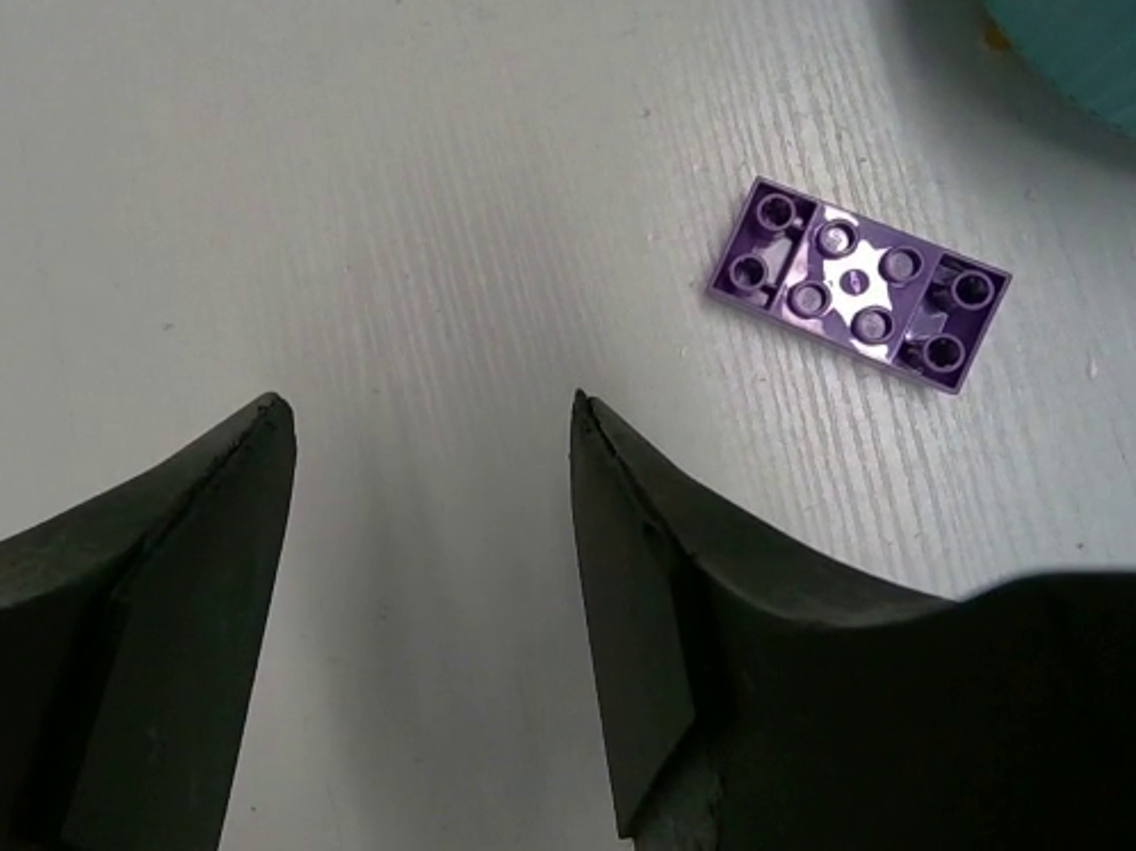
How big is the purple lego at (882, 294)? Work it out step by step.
Physical size ~ 6.2 cm
Edges: (733, 235), (981, 334)
Apparent size = sqrt((981 - 733)**2 + (334 - 235)**2) = 267 px
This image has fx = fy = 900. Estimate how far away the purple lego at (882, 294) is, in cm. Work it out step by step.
Distance = focal length * physical size / apparent size = 900 * 6.2 / 267 = 20.9 cm
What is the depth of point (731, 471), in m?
0.238
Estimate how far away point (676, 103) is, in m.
0.248
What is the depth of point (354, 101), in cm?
27.1
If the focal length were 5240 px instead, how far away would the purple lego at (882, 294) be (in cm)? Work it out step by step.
Distance = focal length * physical size / apparent size = 5240 * 6.2 / 267 = 121.7 cm
